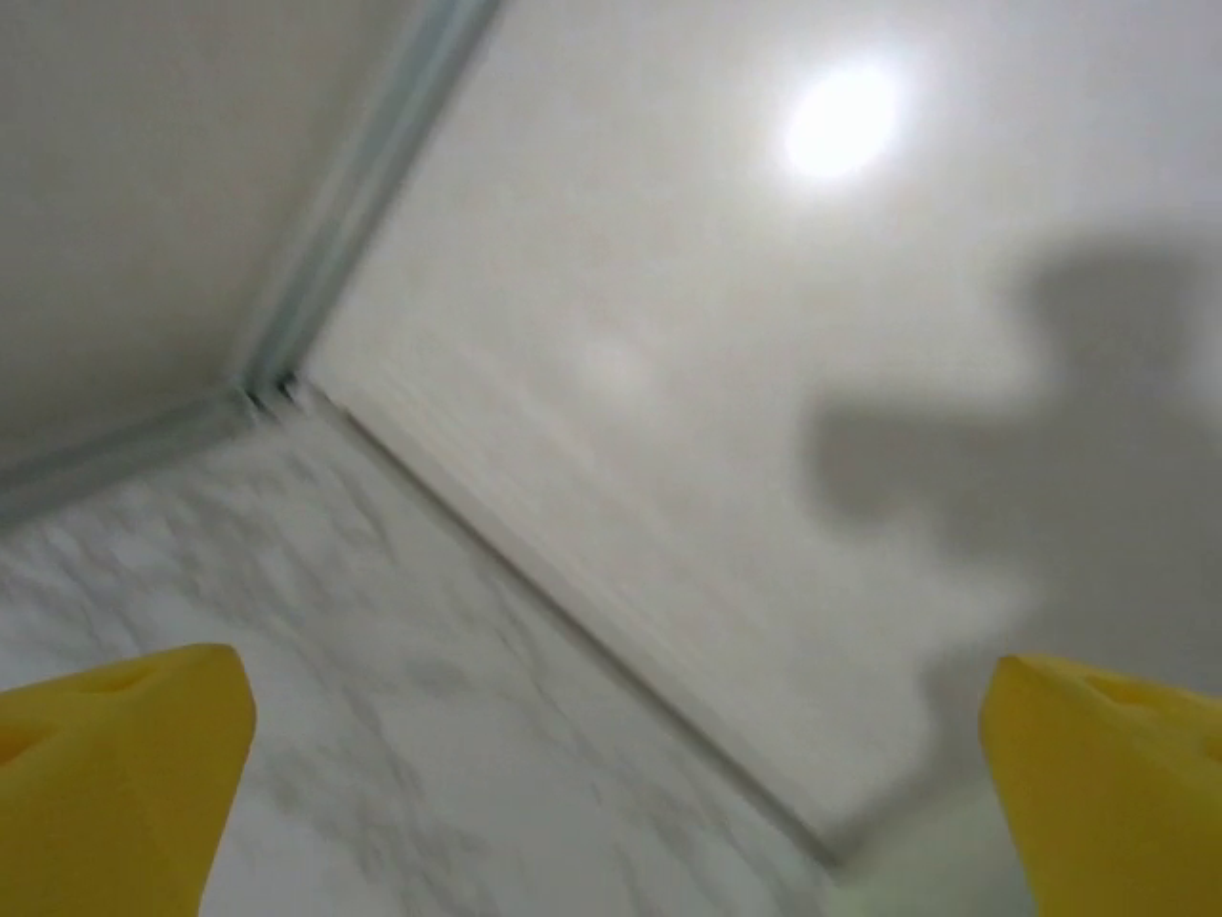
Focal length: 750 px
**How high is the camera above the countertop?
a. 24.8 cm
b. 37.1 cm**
b

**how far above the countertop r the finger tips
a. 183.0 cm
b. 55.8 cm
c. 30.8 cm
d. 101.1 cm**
c

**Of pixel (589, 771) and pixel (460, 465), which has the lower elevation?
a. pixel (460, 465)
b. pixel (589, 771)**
b

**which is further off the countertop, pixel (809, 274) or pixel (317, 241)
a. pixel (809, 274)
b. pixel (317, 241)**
a

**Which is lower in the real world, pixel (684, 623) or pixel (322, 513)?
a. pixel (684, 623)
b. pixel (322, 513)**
b

